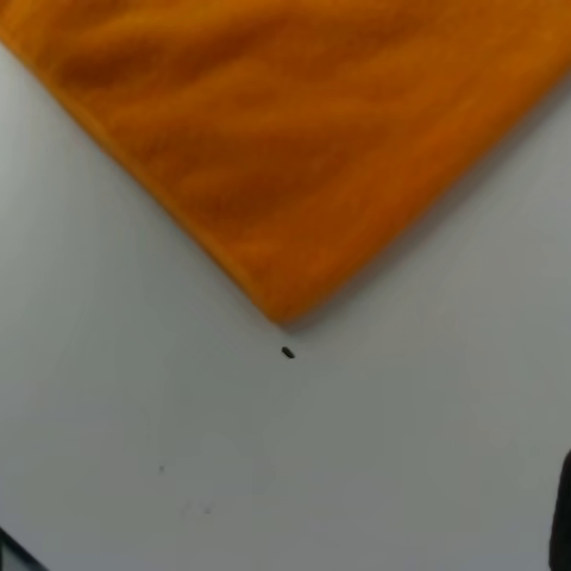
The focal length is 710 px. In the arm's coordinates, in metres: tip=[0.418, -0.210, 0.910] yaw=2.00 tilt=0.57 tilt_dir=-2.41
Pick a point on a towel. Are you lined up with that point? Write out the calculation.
Towel: at (295, 130)
Spot straight below the gripper: (345, 426)
Error right in the picture: about -0.019 m
Error up in the picture: about 0.132 m
Picture right, in the arm's axes = (cos(yaw), sin(yaw)) = (cos(2.00), sin(2.00)) = (-0.416, 0.909)
Picture up, in the arm's axes = (-sin(yaw), cos(yaw)) = (-0.909, -0.416)
Move = error right * picture right + error up * picture up = -0.019 * (-0.416, 0.909) + 0.132 * (-0.909, -0.416) = (-0.112, -0.072) m
Goal = tip + move = (0.418, -0.210) + (-0.112, -0.072) = (0.306, -0.282) m
Distance to move = sqrt((-0.112)^2 + (-0.072)^2) = 0.133 m
Lined up (within 0.02 m)? 0.133 >= 0.02, so no
